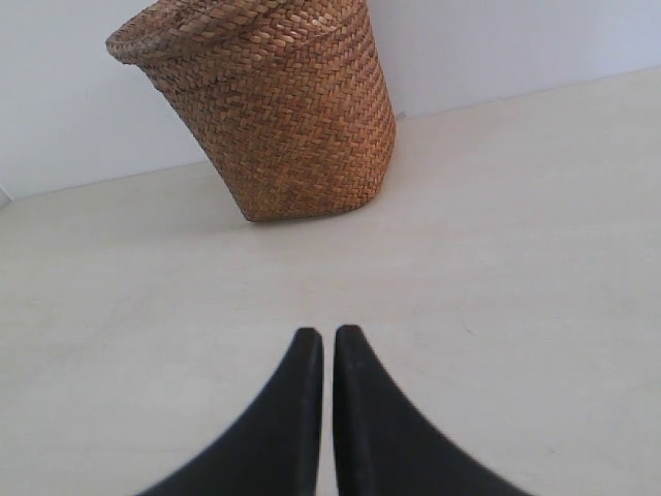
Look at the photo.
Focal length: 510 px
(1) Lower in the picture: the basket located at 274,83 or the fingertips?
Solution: the fingertips
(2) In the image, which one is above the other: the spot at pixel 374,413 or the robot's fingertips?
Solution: the robot's fingertips
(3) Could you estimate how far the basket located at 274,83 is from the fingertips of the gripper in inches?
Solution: 13.9 inches
